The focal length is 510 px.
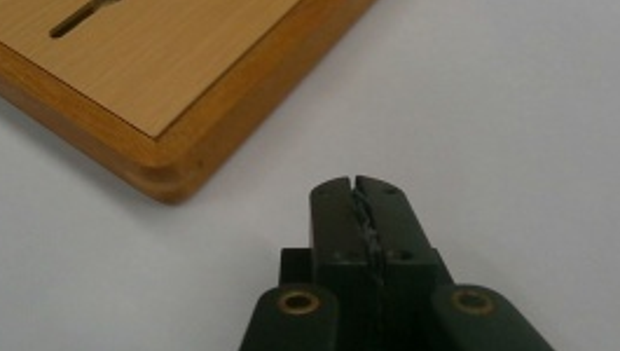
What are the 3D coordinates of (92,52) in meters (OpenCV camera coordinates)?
(-0.064, -0.036, 0.150)

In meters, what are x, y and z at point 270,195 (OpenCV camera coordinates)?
(-0.012, 0.006, 0.149)

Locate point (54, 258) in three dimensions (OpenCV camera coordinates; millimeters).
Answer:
(-70, 23, 138)

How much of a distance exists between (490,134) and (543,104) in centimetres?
2.4

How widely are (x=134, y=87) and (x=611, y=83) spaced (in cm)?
15.6

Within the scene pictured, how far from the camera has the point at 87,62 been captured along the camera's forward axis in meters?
0.148

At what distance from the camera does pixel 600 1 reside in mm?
196

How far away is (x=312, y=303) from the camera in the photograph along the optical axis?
0.225 ft

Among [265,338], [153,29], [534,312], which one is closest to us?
[265,338]

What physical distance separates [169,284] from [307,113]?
0.069 meters

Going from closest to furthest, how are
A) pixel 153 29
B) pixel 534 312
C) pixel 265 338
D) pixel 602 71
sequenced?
pixel 265 338 < pixel 534 312 < pixel 153 29 < pixel 602 71

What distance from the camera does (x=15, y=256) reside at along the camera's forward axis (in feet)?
0.455

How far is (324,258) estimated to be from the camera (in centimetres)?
7.5

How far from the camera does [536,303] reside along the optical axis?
5.21 inches

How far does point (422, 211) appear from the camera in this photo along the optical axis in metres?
0.147

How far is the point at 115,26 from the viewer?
0.510 ft

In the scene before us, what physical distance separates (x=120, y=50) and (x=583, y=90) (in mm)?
150

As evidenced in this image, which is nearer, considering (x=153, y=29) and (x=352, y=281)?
(x=352, y=281)

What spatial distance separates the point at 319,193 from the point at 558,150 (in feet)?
0.327

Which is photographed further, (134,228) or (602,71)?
(602,71)

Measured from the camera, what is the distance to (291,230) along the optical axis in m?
0.143

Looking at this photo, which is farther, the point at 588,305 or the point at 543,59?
the point at 543,59

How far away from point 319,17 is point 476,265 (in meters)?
0.088
